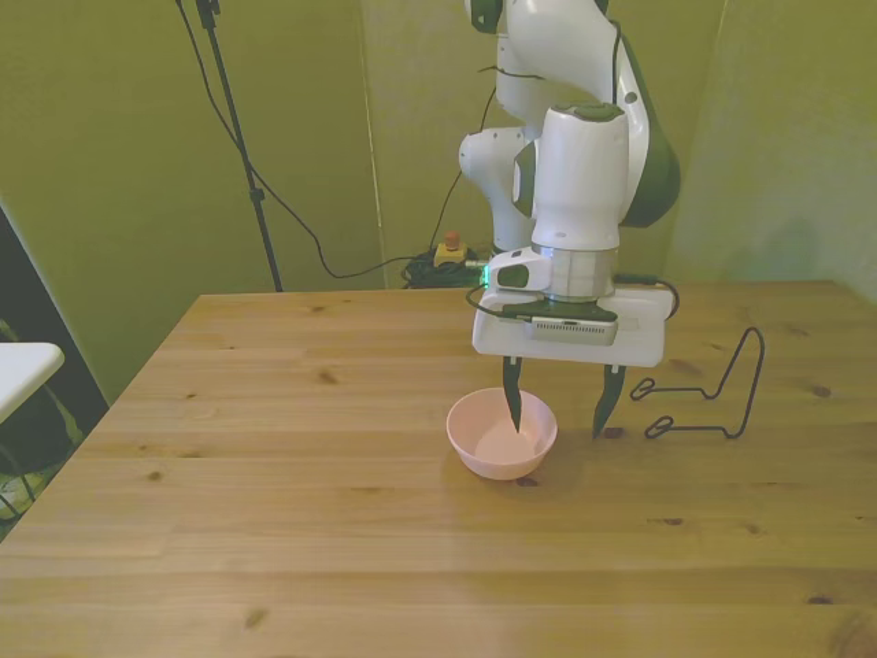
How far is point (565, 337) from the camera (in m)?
0.565
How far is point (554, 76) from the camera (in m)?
0.682
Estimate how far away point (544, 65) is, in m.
0.670
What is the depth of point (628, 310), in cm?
54.2
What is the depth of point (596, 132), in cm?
47.5
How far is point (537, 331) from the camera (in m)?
0.568
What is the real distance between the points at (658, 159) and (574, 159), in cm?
13.8
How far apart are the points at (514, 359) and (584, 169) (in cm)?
21.3
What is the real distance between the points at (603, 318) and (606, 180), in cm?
14.1
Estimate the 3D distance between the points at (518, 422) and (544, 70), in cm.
43.6
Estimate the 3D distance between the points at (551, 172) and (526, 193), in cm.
6.2
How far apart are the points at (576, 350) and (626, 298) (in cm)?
7.4
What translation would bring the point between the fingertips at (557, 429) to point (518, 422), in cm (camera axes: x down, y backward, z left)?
-0.9, 0.6, 4.5
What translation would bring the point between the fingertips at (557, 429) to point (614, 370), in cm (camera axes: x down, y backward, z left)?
-7.2, 5.0, -5.0
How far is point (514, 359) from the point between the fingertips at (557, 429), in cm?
10.3
